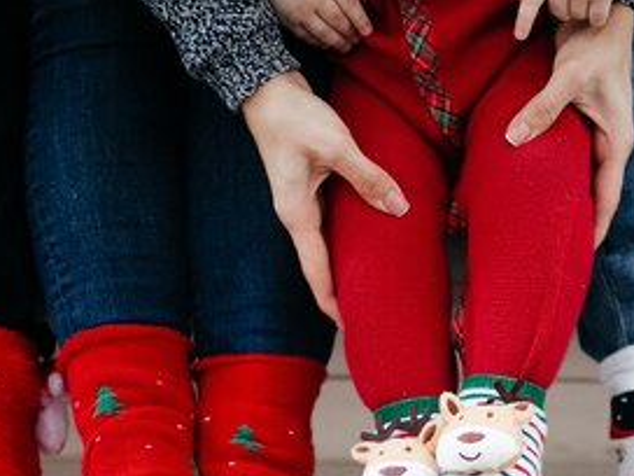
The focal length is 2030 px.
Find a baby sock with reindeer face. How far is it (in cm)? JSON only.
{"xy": [490, 453], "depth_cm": 125.0}
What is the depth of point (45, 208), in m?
1.384
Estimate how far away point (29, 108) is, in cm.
141.9
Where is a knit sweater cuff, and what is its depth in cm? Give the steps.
Position in the image: (248, 66)
Edges: (215, 89), (283, 45)
Apparent size = sqrt((283 - 215)**2 + (89 - 45)**2) = 81 px
Physical size ~ 5.3 cm
Depth = focal length * physical size / apparent size = 2030 * 5.3 / 81 = 132.8 cm
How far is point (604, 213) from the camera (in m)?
1.359
